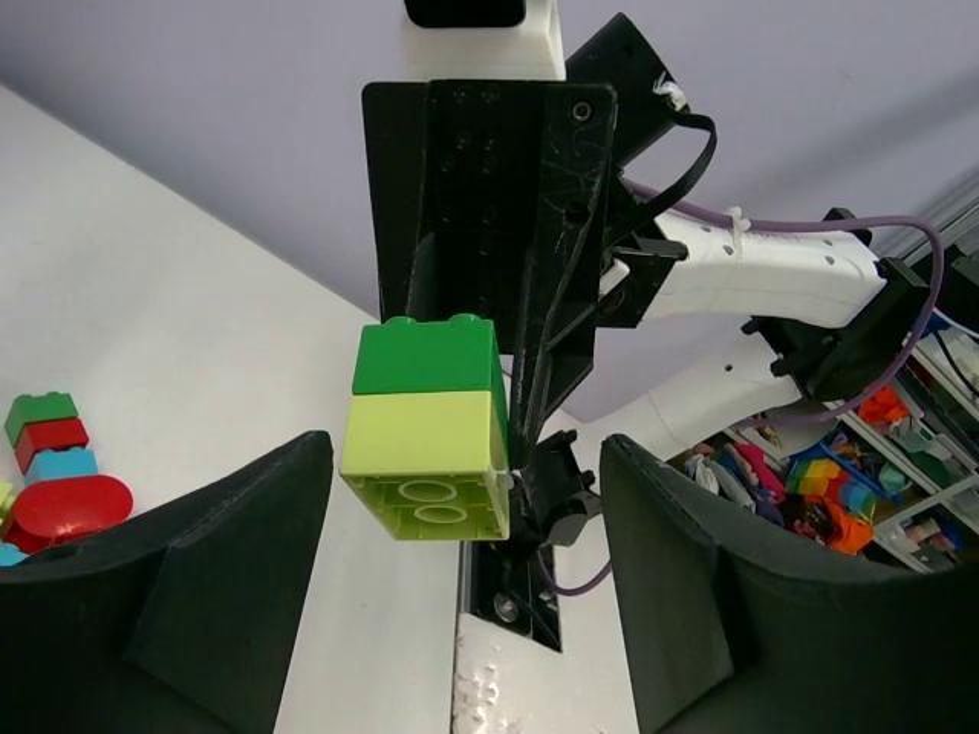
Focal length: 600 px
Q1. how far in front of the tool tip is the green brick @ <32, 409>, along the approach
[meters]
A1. 0.143

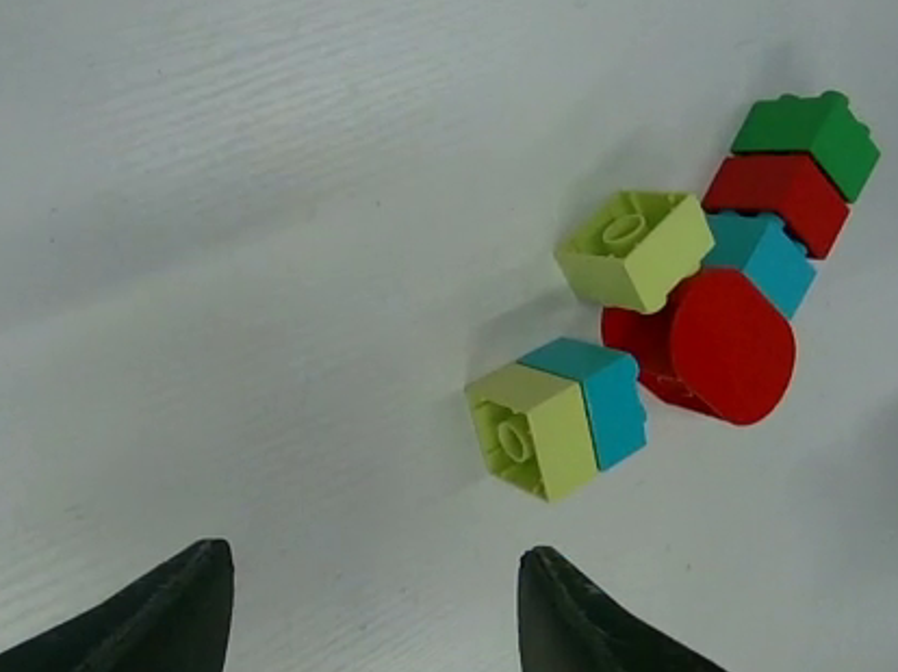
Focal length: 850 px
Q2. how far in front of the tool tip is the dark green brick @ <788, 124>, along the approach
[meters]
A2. 0.174

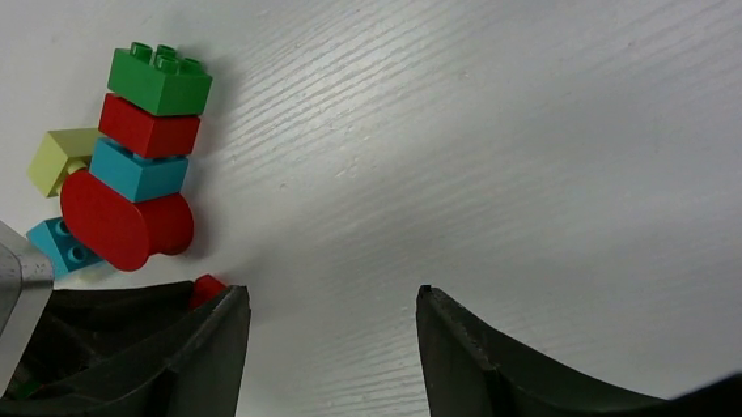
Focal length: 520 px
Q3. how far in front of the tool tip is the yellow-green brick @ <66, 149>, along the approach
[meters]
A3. 0.115

